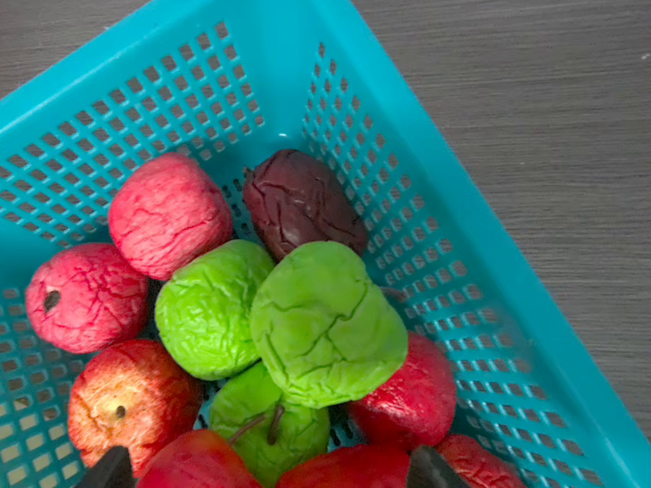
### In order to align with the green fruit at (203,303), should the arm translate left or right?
Left, no doubt.

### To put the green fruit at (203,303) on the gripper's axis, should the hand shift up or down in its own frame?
Move the gripper down.

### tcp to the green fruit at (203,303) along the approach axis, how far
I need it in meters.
That'd be 0.097 m.

